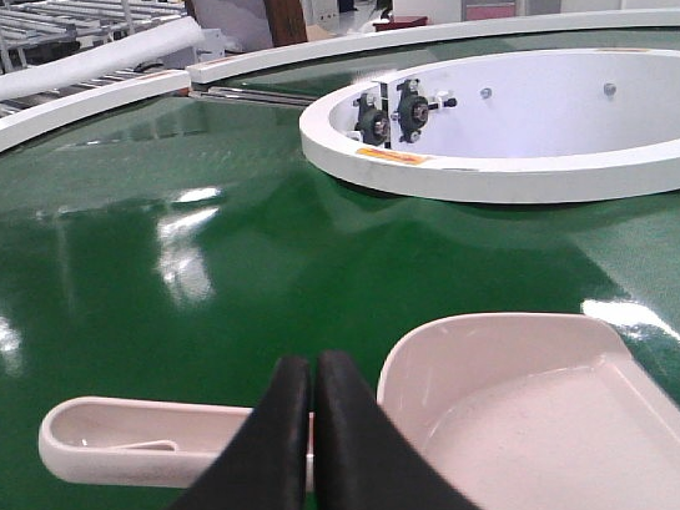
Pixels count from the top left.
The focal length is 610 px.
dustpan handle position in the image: 139,440
